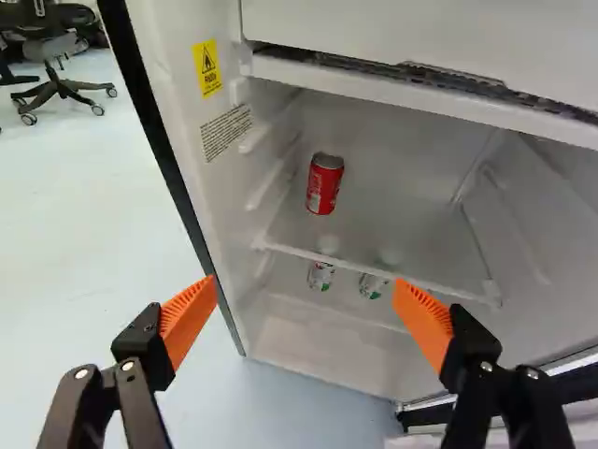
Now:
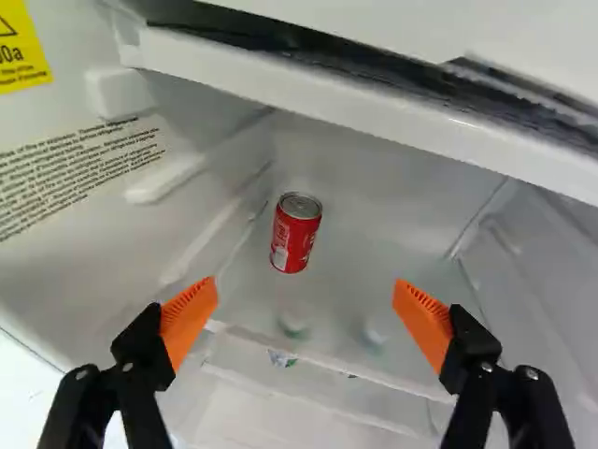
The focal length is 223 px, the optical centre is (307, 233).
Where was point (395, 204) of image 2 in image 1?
[404, 159]
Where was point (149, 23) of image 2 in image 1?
[253, 52]
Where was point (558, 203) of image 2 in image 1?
[533, 143]
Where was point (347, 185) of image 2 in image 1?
[363, 146]
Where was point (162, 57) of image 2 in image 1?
[263, 71]
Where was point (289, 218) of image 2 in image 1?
[320, 169]
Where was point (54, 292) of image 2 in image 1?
[216, 195]
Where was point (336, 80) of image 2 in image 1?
[351, 75]
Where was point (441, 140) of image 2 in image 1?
[405, 100]
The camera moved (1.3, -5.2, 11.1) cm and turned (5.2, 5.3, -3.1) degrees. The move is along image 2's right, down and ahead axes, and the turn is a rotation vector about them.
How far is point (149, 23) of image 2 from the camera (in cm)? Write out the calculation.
Same point in image 1: (253, 52)
Lens distortion: too large to triangulate
Depth by eye ~ 10.0 cm
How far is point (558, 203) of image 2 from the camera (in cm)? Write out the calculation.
Same point in image 1: (533, 143)
Lens distortion: too large to triangulate
Depth by eye ~ 26.7 cm
